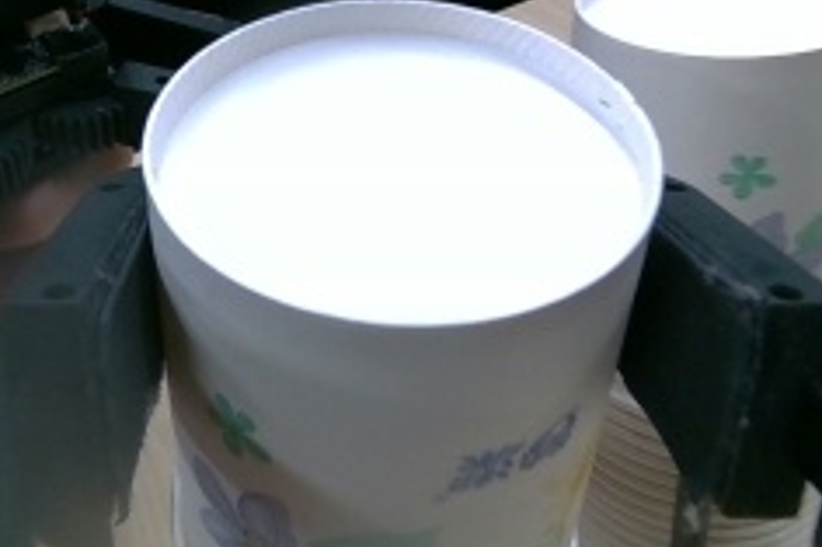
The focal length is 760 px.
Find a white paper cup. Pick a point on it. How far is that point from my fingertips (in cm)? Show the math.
Where the fingertips would meet: pixel (375, 213), depth ~ 11.2 cm
White paper cup: pixel (402, 162), depth ~ 7.9 cm
Ahead = object depth - fingertip depth = 7.9 - 11.2 = -3.3 cm
Right of the fingertips ~ 0.0 cm
Down from the fingertips ~ -0.7 cm
Straight-line distance = sqrt(ahead**2 + right**2 + down**2) = sqrt((-3.3)**2 + 0.0**2 + (-0.7)**2) = 3.4 cm
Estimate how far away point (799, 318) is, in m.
0.069
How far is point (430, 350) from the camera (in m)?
0.064
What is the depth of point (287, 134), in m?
0.083
